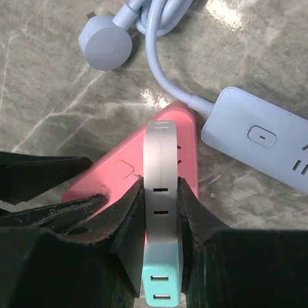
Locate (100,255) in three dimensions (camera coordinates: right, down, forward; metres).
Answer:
(-0.013, 0.024, 0.061)

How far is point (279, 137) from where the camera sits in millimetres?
163

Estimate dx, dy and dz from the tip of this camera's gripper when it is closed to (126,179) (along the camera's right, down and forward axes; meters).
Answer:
(-0.027, 0.002, 0.053)

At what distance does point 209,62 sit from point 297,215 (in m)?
0.147

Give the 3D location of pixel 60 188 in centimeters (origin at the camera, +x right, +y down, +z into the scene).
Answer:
(-10.4, 3.8, 28.7)

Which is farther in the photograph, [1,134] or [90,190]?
[1,134]

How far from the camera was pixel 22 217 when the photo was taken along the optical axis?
16.9cm

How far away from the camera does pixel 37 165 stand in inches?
7.78

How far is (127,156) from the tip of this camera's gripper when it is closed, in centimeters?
5.4

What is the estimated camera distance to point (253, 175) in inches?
8.17

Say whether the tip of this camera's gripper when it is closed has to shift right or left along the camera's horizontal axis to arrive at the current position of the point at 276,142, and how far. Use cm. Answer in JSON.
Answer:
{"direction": "right", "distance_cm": 7.8}

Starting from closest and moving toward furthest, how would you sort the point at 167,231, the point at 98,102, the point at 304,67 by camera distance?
the point at 167,231 < the point at 304,67 < the point at 98,102

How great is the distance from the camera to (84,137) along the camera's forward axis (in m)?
0.249

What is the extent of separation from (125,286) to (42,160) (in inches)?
5.50

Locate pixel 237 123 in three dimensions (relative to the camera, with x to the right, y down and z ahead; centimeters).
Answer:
(5.7, -2.1, 16.8)

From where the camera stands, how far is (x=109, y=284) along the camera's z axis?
7.1 centimetres

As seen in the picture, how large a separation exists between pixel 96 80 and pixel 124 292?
7.05 inches

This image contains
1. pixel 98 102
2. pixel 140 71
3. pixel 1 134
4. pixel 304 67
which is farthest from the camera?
pixel 1 134

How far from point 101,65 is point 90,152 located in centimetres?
9.2

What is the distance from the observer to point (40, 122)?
0.260 m

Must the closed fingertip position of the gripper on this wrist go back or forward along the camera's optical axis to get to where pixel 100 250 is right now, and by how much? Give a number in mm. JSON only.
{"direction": "back", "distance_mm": 88}

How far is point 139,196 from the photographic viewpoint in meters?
0.119

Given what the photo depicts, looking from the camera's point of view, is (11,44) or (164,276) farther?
(11,44)

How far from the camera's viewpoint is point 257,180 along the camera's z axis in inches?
8.19

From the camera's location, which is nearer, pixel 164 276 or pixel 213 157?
pixel 164 276

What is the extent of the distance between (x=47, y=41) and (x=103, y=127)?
0.291ft

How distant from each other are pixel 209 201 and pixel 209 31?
14.3cm
